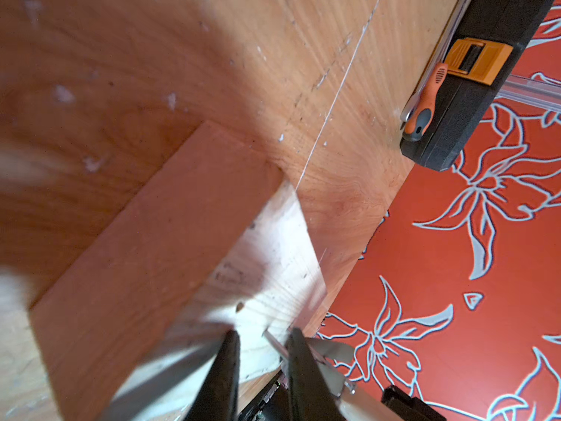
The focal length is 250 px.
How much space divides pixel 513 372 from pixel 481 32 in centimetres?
69.2

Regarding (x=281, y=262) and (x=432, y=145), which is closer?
(x=281, y=262)

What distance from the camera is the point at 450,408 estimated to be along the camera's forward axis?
0.682 metres

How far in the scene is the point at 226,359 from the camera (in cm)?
8.0

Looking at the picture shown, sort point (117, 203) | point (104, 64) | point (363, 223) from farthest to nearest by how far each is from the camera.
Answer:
point (363, 223) → point (117, 203) → point (104, 64)

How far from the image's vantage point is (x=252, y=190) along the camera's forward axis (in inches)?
2.76

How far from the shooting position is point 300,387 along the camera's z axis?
7.1 centimetres

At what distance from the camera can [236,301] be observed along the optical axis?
84 millimetres

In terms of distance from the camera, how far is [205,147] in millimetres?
80

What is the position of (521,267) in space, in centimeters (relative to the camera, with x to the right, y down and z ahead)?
(54.7, 12.1, 62.6)

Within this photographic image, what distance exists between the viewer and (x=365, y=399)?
8.22 inches

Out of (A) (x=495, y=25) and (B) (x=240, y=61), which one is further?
(A) (x=495, y=25)

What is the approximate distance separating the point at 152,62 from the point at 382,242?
777mm

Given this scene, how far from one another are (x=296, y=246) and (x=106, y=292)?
0.067 meters

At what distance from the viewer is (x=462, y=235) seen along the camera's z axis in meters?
0.678

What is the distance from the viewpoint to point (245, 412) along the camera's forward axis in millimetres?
456

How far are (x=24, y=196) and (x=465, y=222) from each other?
0.812m

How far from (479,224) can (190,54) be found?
788mm

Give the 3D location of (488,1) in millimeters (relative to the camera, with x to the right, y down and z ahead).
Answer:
(234, -222, 294)

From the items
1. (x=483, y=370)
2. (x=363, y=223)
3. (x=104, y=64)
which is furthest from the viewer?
(x=483, y=370)

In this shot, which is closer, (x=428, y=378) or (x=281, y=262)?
(x=281, y=262)

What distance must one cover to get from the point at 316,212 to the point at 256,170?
0.548 feet

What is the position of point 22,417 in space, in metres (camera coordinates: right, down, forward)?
(-0.094, 0.070, 0.087)
